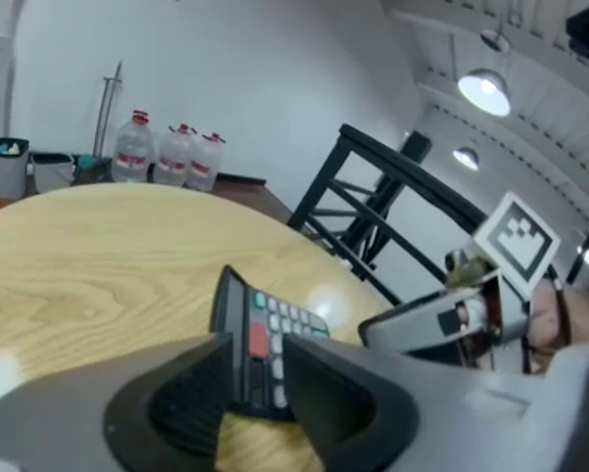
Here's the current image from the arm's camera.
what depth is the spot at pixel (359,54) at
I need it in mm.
I'd estimate 2264 mm.
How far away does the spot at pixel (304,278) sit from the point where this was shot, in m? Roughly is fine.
I'd say 0.34 m.
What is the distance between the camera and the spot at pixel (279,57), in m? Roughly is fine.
Close to 1.67 m.
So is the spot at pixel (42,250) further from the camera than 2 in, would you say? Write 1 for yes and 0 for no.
1
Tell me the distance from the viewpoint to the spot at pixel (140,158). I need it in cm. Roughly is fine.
125 cm, roughly.
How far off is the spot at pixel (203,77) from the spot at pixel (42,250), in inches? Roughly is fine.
70 in or so.
